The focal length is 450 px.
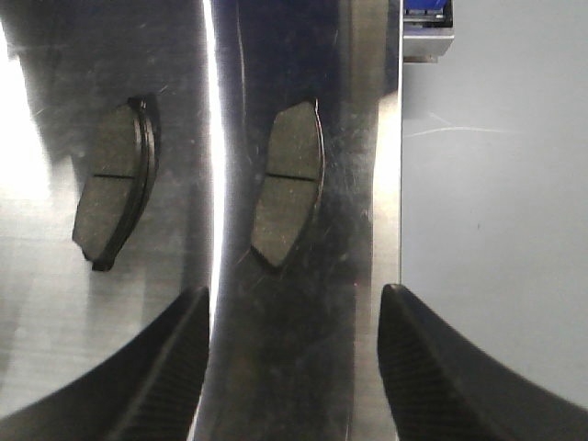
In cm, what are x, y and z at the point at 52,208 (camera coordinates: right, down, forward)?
(-15.7, 0.1, 29.9)

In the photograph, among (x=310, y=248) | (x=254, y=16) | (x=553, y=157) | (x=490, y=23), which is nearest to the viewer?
(x=310, y=248)

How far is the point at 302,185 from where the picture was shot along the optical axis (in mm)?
268

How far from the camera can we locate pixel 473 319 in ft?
2.962

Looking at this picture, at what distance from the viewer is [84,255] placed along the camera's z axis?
286 millimetres

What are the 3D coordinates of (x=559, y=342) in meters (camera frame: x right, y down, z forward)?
(0.499, 0.255, 0.859)

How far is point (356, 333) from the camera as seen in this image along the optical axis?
0.839ft

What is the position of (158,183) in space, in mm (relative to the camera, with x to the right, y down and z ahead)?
(-86, -15, 291)

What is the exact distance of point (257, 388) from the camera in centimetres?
25.9

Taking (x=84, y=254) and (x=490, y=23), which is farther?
(x=490, y=23)

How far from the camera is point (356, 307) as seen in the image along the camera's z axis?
258mm

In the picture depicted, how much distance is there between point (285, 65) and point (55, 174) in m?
0.168

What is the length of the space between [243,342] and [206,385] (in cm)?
3.2

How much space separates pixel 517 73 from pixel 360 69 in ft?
2.877

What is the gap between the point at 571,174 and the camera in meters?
0.951

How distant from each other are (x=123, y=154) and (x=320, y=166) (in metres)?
0.126

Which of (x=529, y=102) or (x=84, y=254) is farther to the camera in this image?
(x=529, y=102)

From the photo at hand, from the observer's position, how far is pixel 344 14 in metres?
0.292

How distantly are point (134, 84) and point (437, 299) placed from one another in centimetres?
79.0

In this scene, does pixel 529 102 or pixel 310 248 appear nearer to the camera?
pixel 310 248

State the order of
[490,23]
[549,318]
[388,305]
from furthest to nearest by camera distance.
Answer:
1. [490,23]
2. [549,318]
3. [388,305]

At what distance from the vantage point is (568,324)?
0.870 meters

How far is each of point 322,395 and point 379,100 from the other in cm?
17.5
